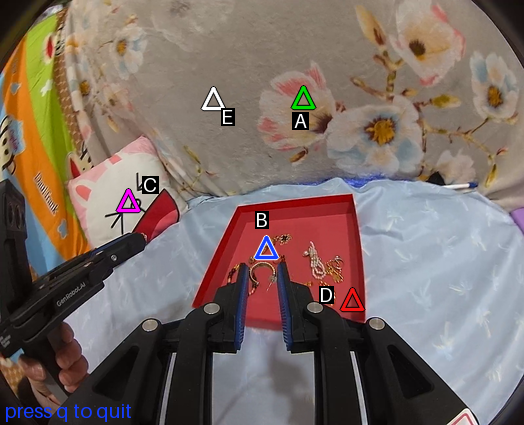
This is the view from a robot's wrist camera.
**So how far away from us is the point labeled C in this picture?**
0.484 m.

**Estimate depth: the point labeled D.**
0.255 m.

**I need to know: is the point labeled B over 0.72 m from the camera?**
No.

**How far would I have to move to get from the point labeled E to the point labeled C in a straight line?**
0.362 m.

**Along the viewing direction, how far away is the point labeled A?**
0.332 m.

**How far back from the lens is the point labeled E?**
0.379 m.

